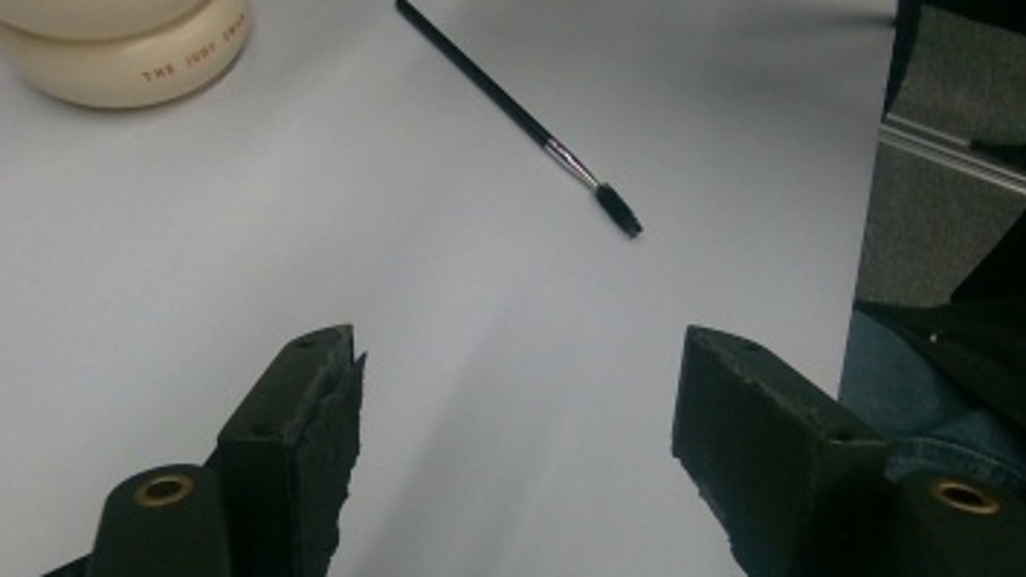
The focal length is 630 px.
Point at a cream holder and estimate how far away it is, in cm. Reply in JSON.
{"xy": [137, 71], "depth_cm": 24.2}
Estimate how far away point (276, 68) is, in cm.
28.1
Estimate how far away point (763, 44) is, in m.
0.313
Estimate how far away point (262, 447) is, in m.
0.069
